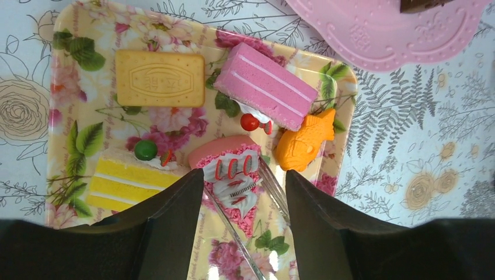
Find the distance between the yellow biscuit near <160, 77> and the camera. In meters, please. about 0.164 meters
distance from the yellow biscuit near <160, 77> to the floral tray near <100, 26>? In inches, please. about 1.9 inches
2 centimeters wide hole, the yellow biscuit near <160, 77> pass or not no
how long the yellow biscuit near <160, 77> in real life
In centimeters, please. about 5.5 centimeters
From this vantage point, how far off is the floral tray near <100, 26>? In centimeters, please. about 15.6 centimeters
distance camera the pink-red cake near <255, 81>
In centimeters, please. about 16.5 centimeters
